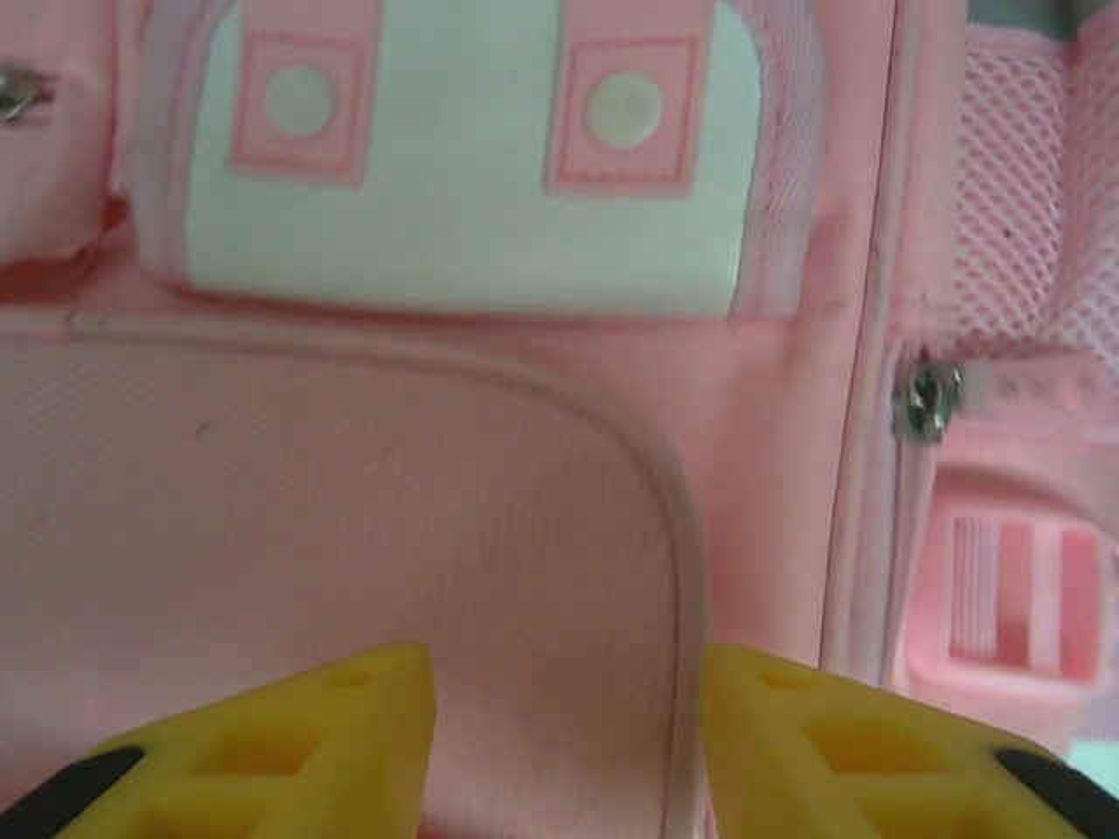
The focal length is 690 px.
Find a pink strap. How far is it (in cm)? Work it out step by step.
Position in the image: (632, 83)
Opposite edges: (558, 87), (701, 103)
Apparent size = sqrt((701 - 558)**2 + (103 - 87)**2) = 144 px
Real size ~ 2.3 cm
Depth = focal length * real size / apparent size = 690 * 2.3 / 144 = 11.0 cm
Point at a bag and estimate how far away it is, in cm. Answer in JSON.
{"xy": [448, 271], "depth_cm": 12.0}
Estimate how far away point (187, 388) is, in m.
0.119
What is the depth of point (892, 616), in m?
0.117
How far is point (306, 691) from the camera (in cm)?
7.6
